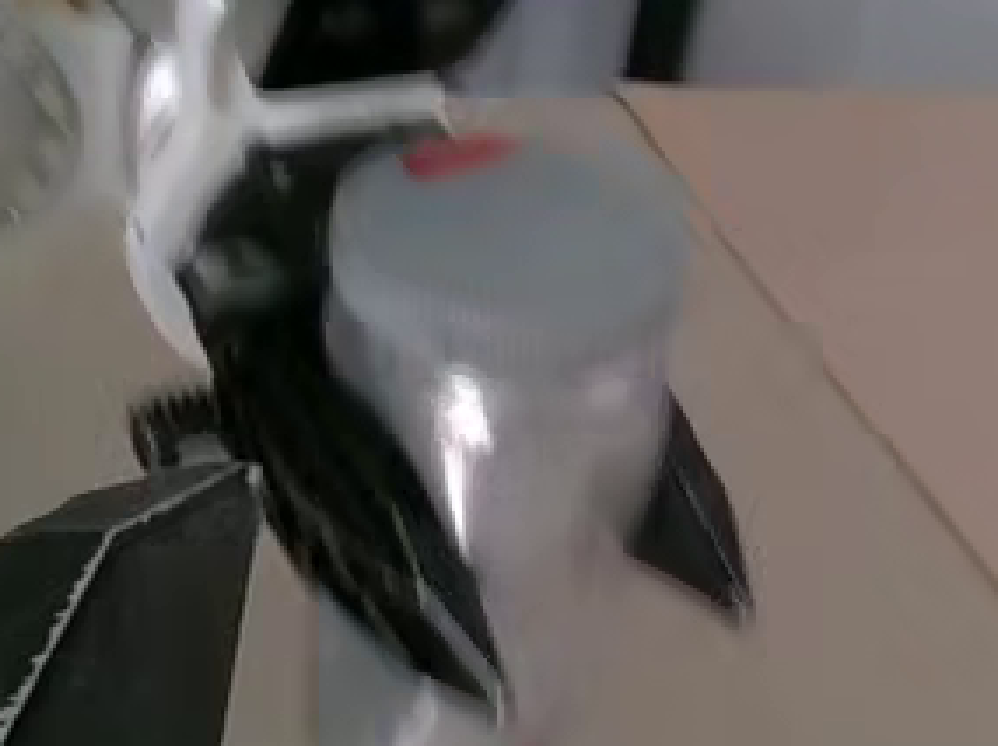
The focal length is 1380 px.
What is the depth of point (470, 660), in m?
0.18
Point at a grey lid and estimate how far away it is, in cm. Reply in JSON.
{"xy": [484, 253], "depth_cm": 18.2}
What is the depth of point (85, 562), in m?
0.07
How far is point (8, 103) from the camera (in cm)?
29.5
